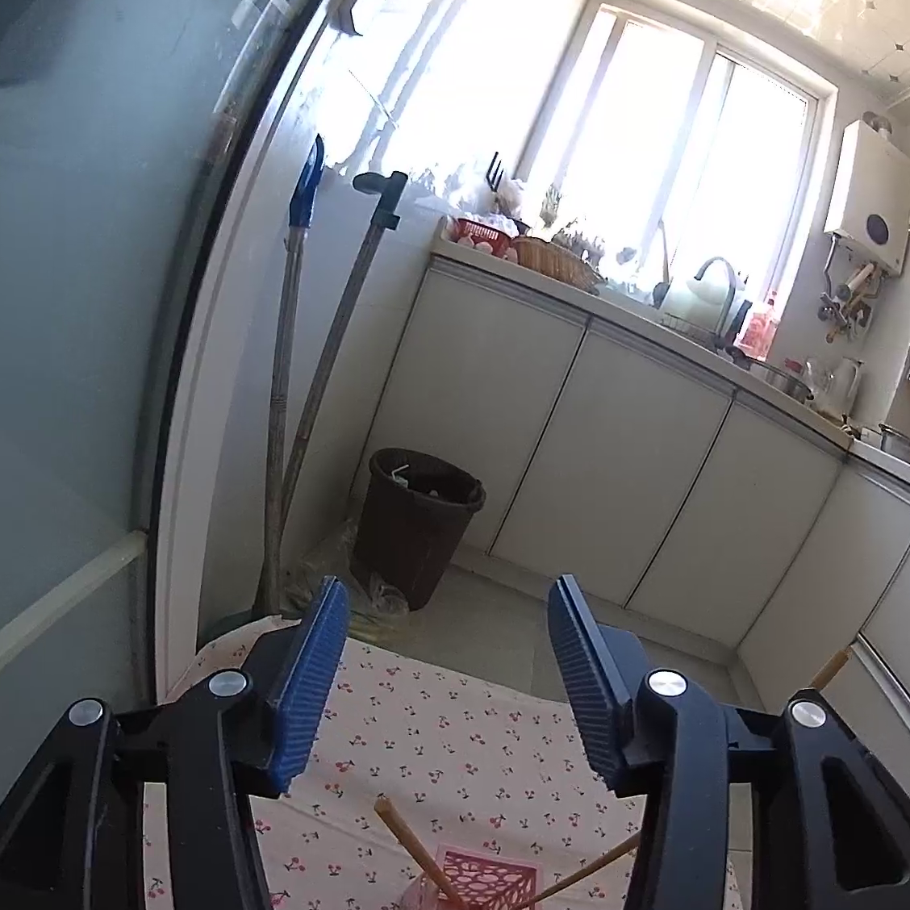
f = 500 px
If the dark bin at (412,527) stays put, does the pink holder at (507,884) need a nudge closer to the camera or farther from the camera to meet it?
farther
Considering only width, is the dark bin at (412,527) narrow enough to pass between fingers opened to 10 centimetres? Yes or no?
no
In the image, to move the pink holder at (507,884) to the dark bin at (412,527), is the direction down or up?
up
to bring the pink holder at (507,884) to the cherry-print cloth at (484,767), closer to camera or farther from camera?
farther
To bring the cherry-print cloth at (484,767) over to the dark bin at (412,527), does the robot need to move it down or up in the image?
up
